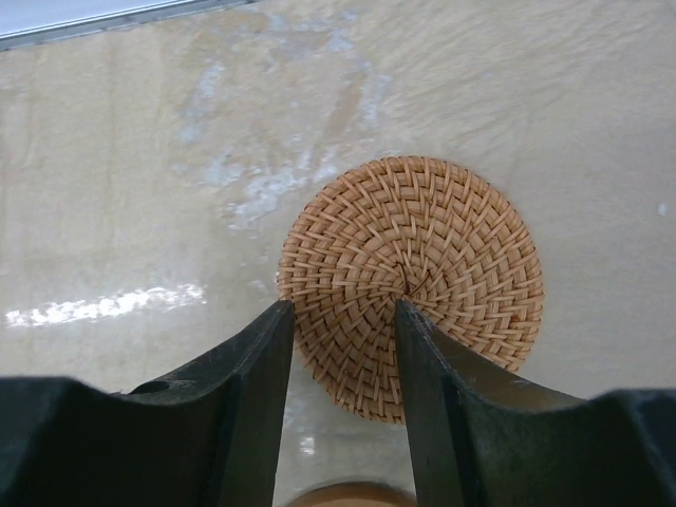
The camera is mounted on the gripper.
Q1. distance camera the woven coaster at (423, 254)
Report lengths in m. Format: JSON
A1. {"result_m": 0.151}

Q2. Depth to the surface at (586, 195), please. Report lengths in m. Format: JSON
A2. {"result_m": 0.155}

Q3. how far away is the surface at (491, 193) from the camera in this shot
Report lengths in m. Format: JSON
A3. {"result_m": 0.150}

